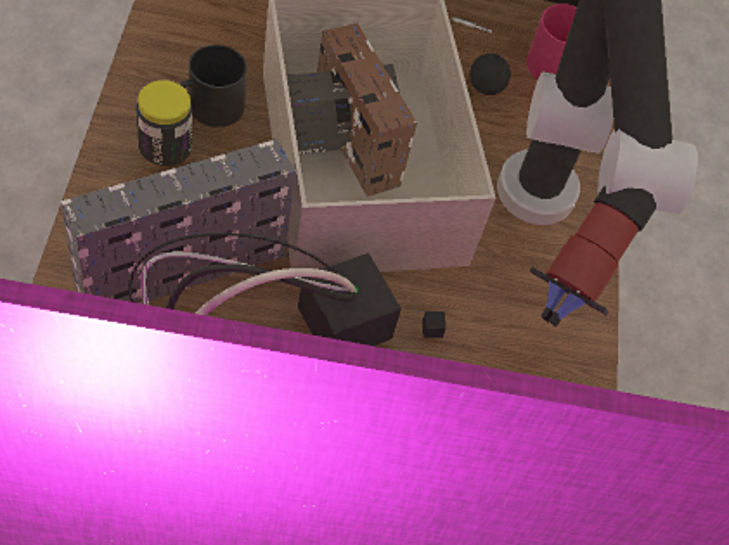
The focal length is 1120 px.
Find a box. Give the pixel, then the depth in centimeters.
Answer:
(175, 211), 138.6 centimeters

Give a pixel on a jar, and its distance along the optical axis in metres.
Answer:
[165, 123], 1.572 metres

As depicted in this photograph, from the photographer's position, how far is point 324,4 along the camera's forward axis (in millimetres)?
1659

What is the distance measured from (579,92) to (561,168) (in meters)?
0.144

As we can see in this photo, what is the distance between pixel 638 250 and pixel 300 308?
49.75 inches

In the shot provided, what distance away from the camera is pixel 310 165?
1.687m

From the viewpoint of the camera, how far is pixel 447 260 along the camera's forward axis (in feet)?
5.272

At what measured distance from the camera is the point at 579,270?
4.567ft

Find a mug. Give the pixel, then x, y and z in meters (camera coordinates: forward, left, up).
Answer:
(217,71), at (1.721, 0.223, 0.306)

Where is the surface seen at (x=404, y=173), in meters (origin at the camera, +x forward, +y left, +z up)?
(1.702, -0.061, 0.151)

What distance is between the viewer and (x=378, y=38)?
1.738 m

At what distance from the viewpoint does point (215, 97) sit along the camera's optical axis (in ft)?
5.410

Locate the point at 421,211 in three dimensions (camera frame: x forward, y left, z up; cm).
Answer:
(148.9, -7.7, 8.1)

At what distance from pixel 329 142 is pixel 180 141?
0.705 ft

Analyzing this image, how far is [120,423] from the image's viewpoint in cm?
100.1

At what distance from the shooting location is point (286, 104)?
152.6 cm

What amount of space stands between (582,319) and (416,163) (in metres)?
0.351
